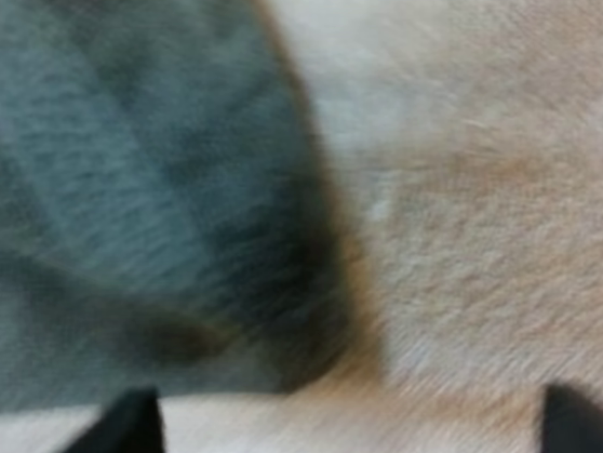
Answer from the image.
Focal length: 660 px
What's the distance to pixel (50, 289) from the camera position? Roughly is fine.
160 millimetres

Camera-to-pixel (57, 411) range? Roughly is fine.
163 millimetres

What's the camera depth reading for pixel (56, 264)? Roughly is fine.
158 millimetres

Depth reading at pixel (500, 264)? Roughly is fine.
185 millimetres

